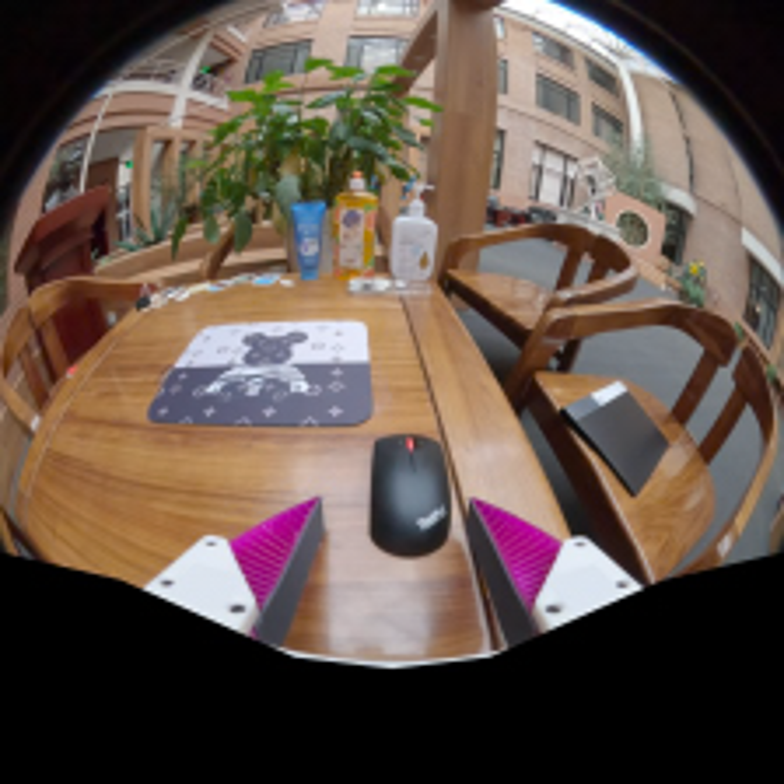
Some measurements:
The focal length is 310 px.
Prompt: In the camera view, which way is the large potted plant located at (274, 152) from the dark mouse: left or right?
a. left
b. right
Response: a

Prompt: To reach the dark mouse, which is stationary, would the large potted plant move closer to the camera or farther from the camera?
a. farther
b. closer
Response: b

Prompt: If you start at the dark mouse and move toward the large potted plant in the picture, do you go down or up?
a. down
b. up
Response: b

